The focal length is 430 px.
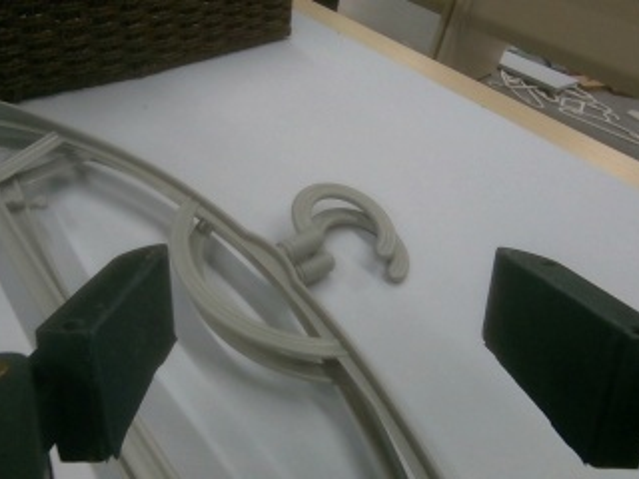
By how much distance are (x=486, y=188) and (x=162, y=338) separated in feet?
0.973

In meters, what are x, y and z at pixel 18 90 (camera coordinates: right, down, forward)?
(-0.230, -0.114, 0.314)

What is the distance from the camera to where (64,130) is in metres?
0.258

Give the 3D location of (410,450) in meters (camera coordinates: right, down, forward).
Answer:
(0.035, 0.082, 0.170)

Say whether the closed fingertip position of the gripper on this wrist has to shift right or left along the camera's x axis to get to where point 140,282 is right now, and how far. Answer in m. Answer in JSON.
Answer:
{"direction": "left", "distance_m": 0.034}

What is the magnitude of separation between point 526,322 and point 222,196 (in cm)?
22.3

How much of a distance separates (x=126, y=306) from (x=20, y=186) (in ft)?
0.713

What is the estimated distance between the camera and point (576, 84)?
220.4 centimetres

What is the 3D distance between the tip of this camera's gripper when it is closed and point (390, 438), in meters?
0.093

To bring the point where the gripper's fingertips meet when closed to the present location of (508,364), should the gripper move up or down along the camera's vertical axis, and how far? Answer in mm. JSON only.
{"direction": "down", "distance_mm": 18}

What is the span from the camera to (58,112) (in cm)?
31.9

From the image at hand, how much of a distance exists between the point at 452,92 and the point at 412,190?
0.584 feet

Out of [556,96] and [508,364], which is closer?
[508,364]

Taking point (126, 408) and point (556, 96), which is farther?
point (556, 96)

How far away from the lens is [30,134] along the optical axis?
263 millimetres

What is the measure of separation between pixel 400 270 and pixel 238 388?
0.113 metres

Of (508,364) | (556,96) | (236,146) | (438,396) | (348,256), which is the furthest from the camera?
(556,96)

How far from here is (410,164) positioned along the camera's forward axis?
13.39 inches

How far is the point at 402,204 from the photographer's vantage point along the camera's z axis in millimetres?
303

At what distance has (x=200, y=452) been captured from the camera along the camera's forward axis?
170 mm

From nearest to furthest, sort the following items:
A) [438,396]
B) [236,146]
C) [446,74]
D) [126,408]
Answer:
[126,408]
[438,396]
[236,146]
[446,74]

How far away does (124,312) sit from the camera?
7.1 cm

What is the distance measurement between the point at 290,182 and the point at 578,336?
240mm

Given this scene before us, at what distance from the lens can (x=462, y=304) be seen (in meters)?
0.248

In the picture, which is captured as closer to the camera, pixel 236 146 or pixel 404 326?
pixel 404 326

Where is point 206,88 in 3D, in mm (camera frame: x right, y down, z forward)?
(-100, -133, 376)

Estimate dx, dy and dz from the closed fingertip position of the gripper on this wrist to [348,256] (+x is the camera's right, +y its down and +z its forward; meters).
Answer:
(0.016, 0.001, 0.147)
